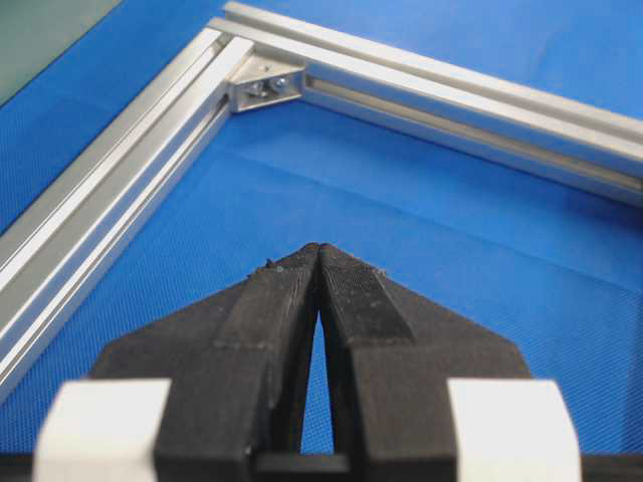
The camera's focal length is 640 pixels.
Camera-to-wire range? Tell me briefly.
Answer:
I don't see the wire anywhere in the frame.
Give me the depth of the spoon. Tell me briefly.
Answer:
I can't find the spoon in this picture.
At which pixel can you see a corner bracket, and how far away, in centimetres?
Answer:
265,87, 33.0cm
